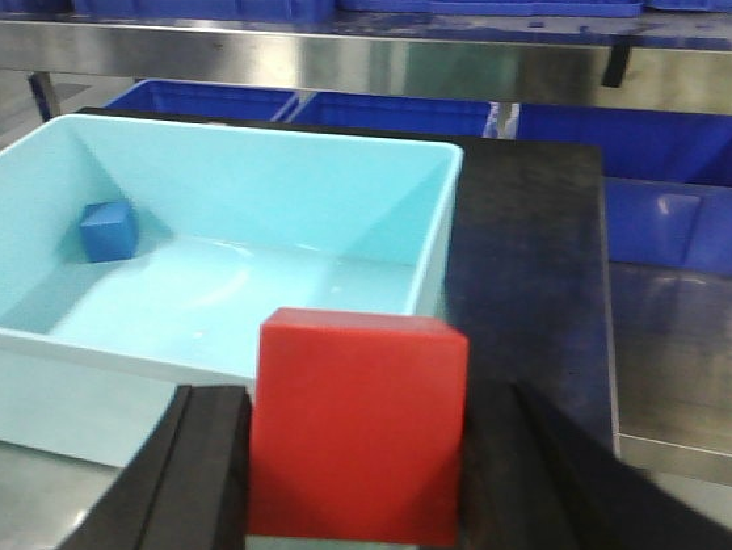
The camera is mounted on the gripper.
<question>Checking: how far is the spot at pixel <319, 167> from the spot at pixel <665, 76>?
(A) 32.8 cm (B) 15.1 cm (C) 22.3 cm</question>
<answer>(A) 32.8 cm</answer>
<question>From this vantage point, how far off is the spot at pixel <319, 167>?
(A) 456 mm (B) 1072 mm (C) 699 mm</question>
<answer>(A) 456 mm</answer>
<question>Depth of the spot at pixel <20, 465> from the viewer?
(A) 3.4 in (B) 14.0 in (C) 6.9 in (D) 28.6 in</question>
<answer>(B) 14.0 in</answer>
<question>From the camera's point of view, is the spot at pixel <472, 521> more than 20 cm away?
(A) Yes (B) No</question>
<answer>(B) No</answer>
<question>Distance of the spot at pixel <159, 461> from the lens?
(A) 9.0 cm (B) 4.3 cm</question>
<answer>(A) 9.0 cm</answer>
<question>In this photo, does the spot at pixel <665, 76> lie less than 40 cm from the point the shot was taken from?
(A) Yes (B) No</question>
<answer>(B) No</answer>
